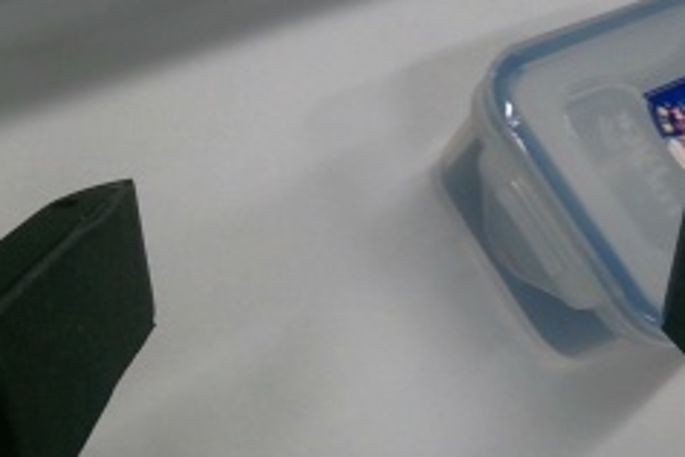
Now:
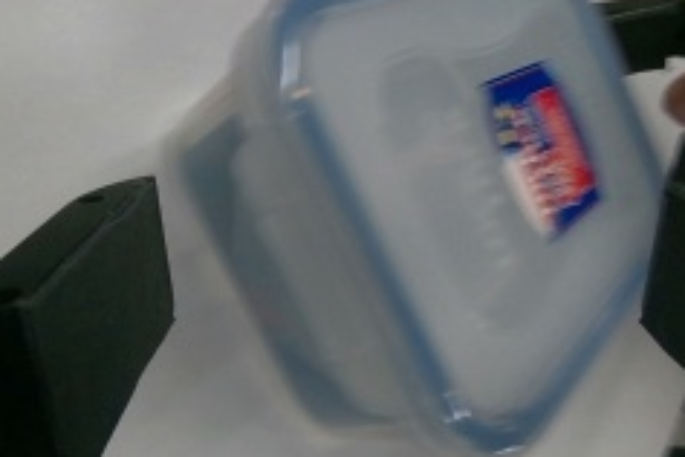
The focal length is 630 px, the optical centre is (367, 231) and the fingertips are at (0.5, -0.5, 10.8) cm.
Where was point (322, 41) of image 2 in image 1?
[523, 85]
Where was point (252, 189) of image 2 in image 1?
[491, 179]
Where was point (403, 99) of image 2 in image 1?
[585, 111]
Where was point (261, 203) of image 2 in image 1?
[496, 183]
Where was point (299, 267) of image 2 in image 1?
[526, 223]
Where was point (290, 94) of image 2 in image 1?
[508, 121]
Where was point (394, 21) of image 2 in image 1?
[573, 64]
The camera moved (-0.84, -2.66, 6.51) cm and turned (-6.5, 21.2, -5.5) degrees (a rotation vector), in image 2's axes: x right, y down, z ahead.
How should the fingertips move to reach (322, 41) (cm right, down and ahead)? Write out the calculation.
Match in image 1: (523, 85)
Lens distortion: small
With the camera's turn undone = (523, 85) rotated by (6.5, -21.2, 5.5) degrees = (305, 16)
Disparity in y = 16 - 41 = -25 px
Pixels from centre = 16 - 231 = -215 px
Depth = (focal length * move down - pixels from centre * move ahead) / disparity = (630 * (-2.66) - (-215) * 6.51) / (-25) = (-1675.8 - (-1399.65)) / (-25) = -276.15 / (-25) = 11.0 cm
Right of the camera = (x - centre x) * depth / focal length = (322 - 367) * 11.0 / 630 = -0.8 cm
Down from the camera = (y - centre y) * depth / focal length = (41 - 231) * 11.0 / 630 = -3.3 cm
From the fingertips = (right, down, depth) - fingertips = (-0.8, -3.3, 11.0) - (0.5, -0.5, 10.8) = (-1.3, -2.8, 0.2) cm
Between the fingers? no
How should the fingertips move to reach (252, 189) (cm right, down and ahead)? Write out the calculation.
Match in image 1: (491, 179)
Lens distortion: small
With the camera's turn undone = (491, 179) rotated by (6.5, -21.2, 5.5) degrees = (263, 107)
Disparity in y = 107 - 189 = -82 px
Pixels from centre = 107 - 231 = -124 px
Depth = (focal length * move down - pixels from centre * move ahead) / disparity = (630 * (-2.66) - (-124) * 6.51) / (-82) = (-1675.8 - (-807.24)) / (-82) = -868.56 / (-82) = 10.6 cm
Right of the camera = (x - centre x) * depth / focal length = (252 - 367) * 10.6 / 630 = -1.9 cm
Down from the camera = (y - centre y) * depth / focal length = (189 - 231) * 10.6 / 630 = -0.7 cm
From the fingertips = (right, down, depth) - fingertips = (-1.9, -0.7, 10.6) - (0.5, -0.5, 10.8) = (-2.4, -0.2, -0.2) cm
Between the fingers? maybe
